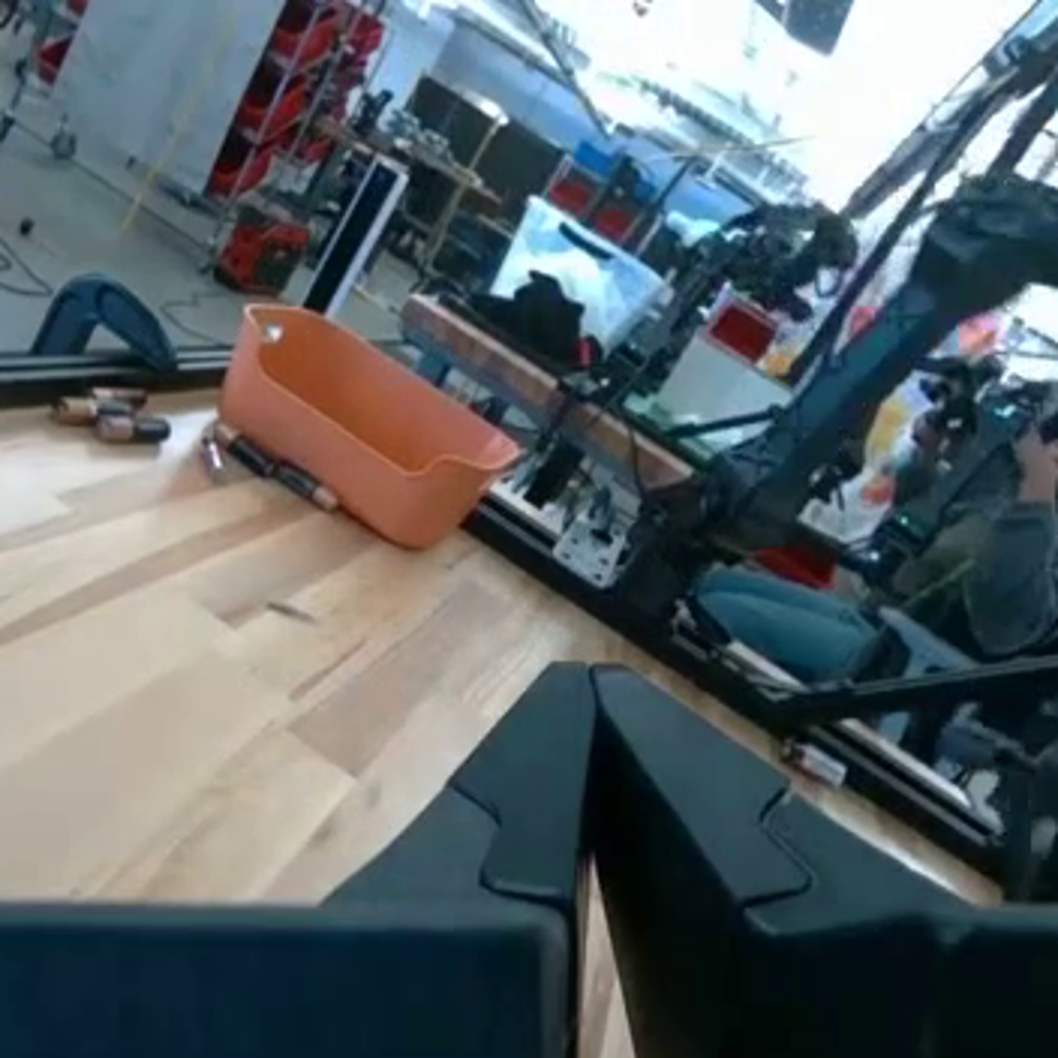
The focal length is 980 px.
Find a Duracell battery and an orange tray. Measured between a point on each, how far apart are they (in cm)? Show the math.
Duracell battery: at (118, 428), depth ~ 56.3 cm
Orange tray: at (398, 479), depth ~ 64.0 cm
Gap across the image ~ 15.6 cm
Depth gap = 64.0 - 56.3 = 7.7 cm
Straight-line distance = sqrt(gap across the image**2 + depth gap**2) = sqrt(15.6**2 + 7.7**2) = 17.4 cm
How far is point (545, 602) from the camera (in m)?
0.728
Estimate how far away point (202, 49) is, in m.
4.309
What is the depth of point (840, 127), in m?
3.979
